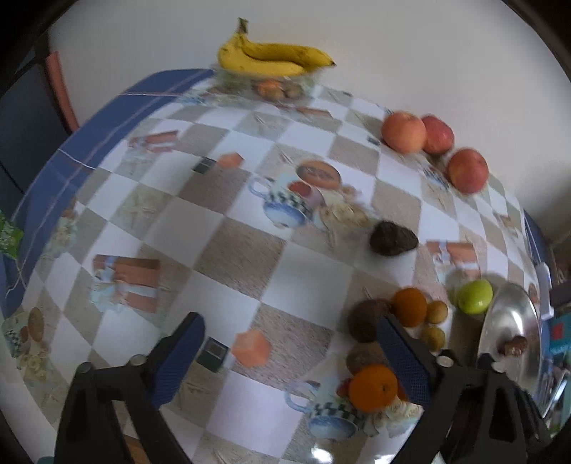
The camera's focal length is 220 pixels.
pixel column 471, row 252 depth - 21.5cm.
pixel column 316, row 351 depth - 16.1cm.
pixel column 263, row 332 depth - 16.4cm.
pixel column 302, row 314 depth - 17.4cm.
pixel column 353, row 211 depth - 22.2cm.
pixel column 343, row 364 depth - 15.8cm.
